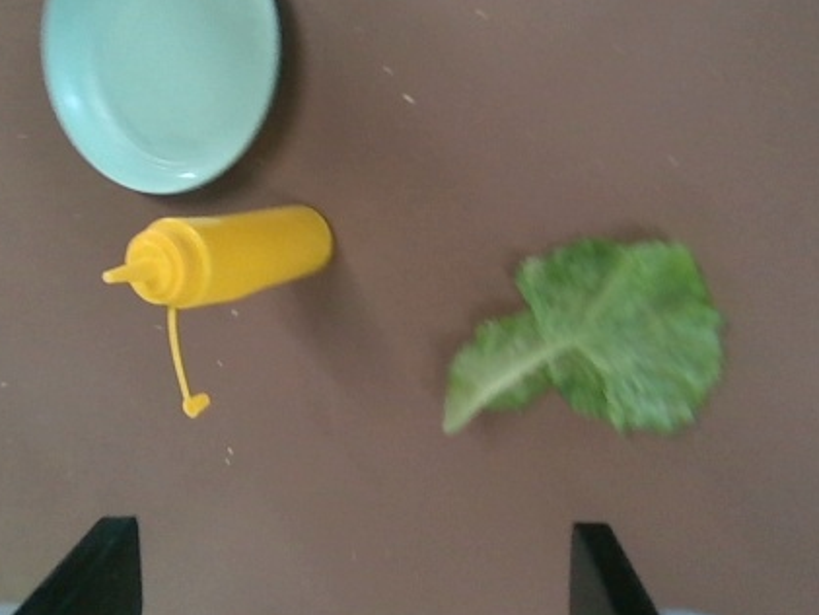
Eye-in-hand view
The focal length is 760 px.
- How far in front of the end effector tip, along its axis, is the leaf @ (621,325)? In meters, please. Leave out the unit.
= 0.260
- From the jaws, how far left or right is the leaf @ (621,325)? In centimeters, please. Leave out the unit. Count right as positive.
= 13.2
